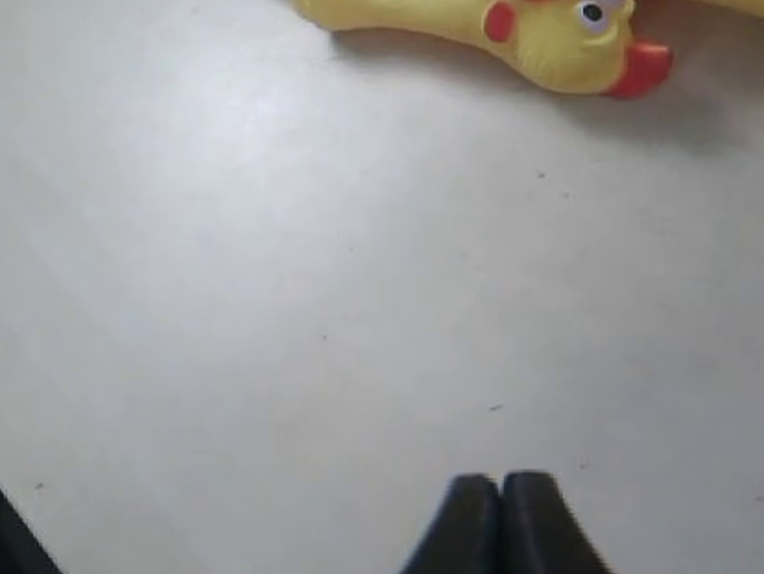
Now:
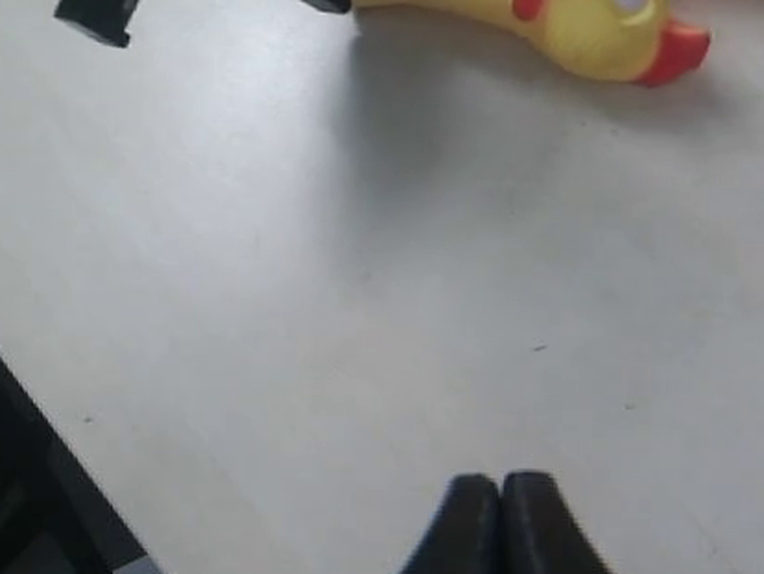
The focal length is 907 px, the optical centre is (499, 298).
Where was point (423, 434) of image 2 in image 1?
[379, 494]
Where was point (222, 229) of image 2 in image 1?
[179, 289]
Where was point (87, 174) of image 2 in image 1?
[44, 234]
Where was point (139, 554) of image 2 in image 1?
out of view
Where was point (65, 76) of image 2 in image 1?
[24, 137]
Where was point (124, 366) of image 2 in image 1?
[77, 427]
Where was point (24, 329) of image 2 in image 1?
out of view
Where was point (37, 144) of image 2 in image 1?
out of view
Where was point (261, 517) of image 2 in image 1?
out of view
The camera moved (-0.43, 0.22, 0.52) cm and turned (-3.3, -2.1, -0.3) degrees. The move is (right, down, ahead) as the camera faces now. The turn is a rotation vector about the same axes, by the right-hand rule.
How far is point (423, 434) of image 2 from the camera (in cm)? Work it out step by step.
Same point in image 1: (379, 494)
Lens distortion: small
Corrected for the turn = (379, 494) rotated by (3.3, 2.1, 0.3) degrees = (413, 439)
Shift in x = 413 − 423 = -10 px
Pixels from centre = 413 − 499 = -86 px
Depth = (focal length × move right − pixels from centre × move ahead) ÷ shift = (907 × (-0.43) − (-86) × 0.52) ÷ (-10) = (-390.01 − (-44.72)) ÷ (-10) = -345.29 ÷ (-10) = 34.5 cm
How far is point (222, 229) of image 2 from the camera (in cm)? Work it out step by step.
Same point in image 1: (179, 289)
Lens distortion: small
Corrected for the turn = (179, 289) rotated by (3.3, 2.1, 0.3) degrees = (215, 236)
Shift in x = 215 − 222 = -7 px, too small to triangulate
Depth by eye ≈ 39.2 cm
